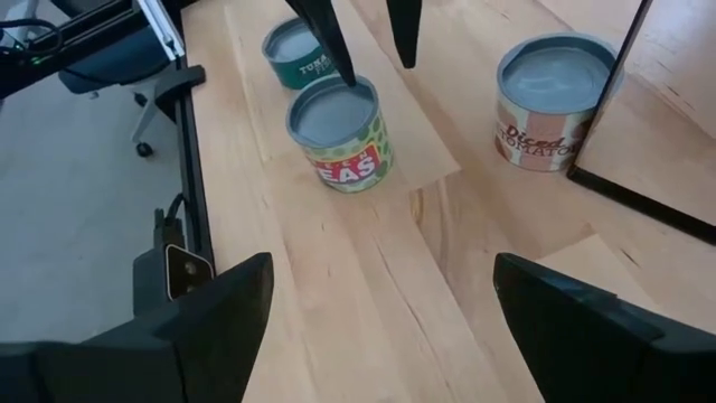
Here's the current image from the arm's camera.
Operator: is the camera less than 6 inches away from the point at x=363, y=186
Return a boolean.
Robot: false
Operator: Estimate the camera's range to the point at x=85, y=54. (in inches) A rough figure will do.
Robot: 19 inches
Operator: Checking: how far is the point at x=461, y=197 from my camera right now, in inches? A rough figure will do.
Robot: 10 inches
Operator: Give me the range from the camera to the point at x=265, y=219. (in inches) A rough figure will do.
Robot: 11 inches
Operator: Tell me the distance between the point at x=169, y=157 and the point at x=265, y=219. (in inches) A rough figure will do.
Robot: 60 inches
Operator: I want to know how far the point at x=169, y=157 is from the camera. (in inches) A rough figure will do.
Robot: 63 inches
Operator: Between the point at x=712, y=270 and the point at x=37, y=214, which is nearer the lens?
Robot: the point at x=712, y=270
